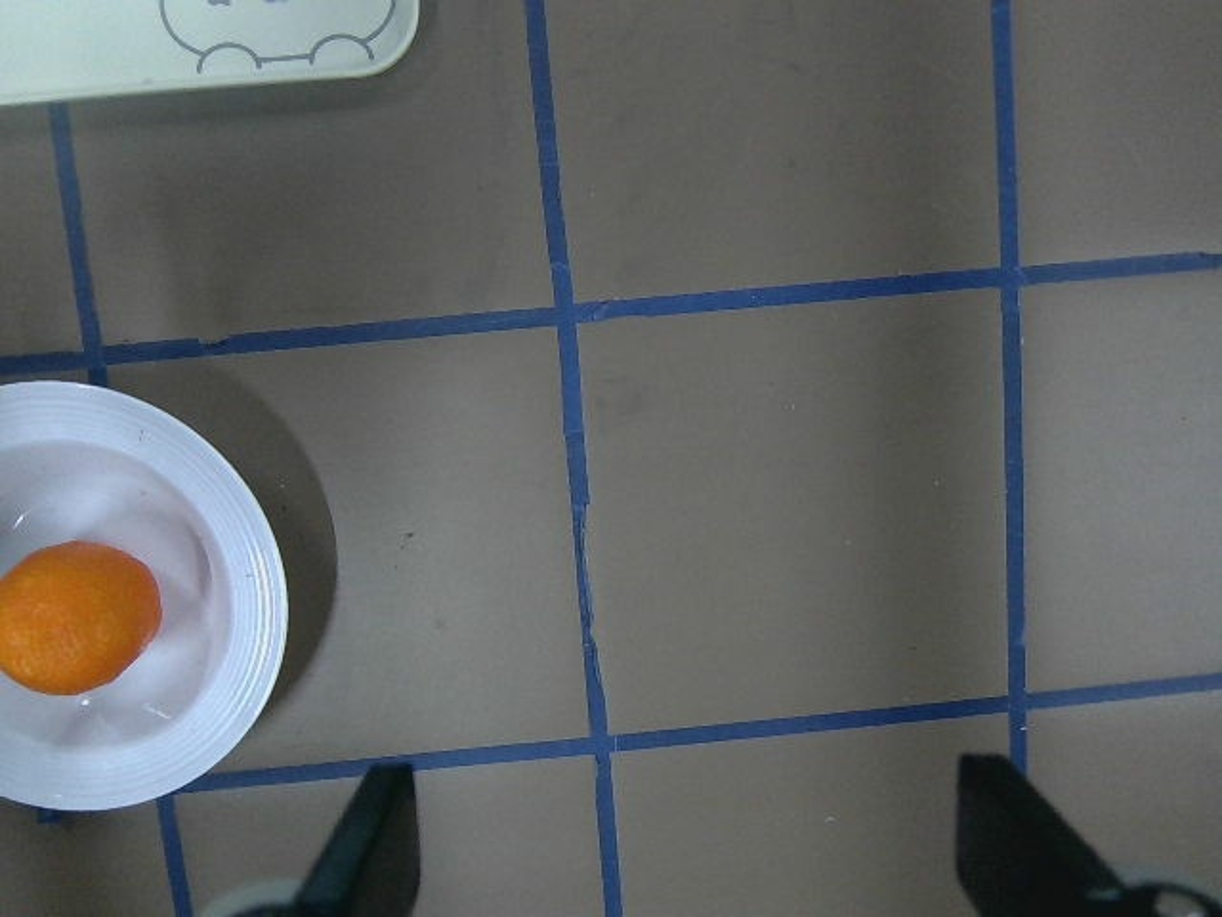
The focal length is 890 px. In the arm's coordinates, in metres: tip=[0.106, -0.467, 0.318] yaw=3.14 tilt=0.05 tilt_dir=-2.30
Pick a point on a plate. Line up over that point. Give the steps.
Plate: at (100, 467)
Spot straight below the gripper: (618, 522)
Offset right in the image: about -0.262 m
Offset up in the image: about 0.040 m
Image right, in the arm's axes = (cos(yaw), sin(yaw)) = (cos(3.14), sin(3.14)) = (-1.000, 0.002)
Image up, in the arm's axes = (-sin(yaw), cos(yaw)) = (-0.002, -1.000)
Move = offset right * image right + offset up * image up = -0.262 * (-1.000, 0.002) + 0.040 * (-0.002, -1.000) = (0.262, -0.041) m
New position = tip + move = (0.106, -0.467) + (0.262, -0.041) = (0.368, -0.508) m
Distance to move = sqrt(0.262^2 + (-0.041)^2) = 0.265 m
Lined up before moving (within 0.02 m)? 0.265 >= 0.02, so no
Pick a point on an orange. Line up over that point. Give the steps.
Orange: at (79, 602)
Spot straight below the gripper: (618, 522)
Offset right in the image: about -0.252 m
Offset up in the image: about -0.019 m
Image right, in the arm's axes = (cos(yaw), sin(yaw)) = (cos(3.14), sin(3.14)) = (-1.000, 0.002)
Image up, in the arm's axes = (-sin(yaw), cos(yaw)) = (-0.002, -1.000)
Move = offset right * image right + offset up * image up = -0.252 * (-1.000, 0.002) + (-0.019) * (-0.002, -1.000) = (0.252, 0.018) m
New position = tip + move = (0.106, -0.467) + (0.252, 0.018) = (0.358, -0.449) m
Distance to move = sqrt(0.252^2 + 0.018^2) = 0.253 m
Lined up before moving (within 0.02 m)? 0.253 >= 0.02, so no
